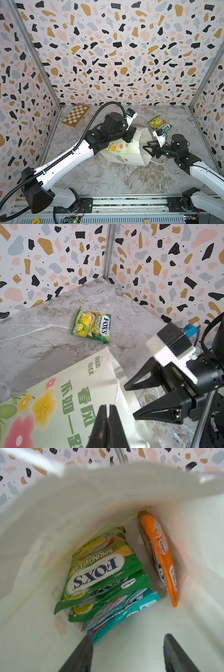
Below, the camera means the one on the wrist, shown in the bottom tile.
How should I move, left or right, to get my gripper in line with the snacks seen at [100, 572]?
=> Confirmed: left.
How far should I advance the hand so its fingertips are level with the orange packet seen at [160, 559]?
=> 12.3 centimeters along the approach axis.
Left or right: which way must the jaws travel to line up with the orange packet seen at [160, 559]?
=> I'm going with right.
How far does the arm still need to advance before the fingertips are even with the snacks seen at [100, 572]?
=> It's 12.1 centimeters.
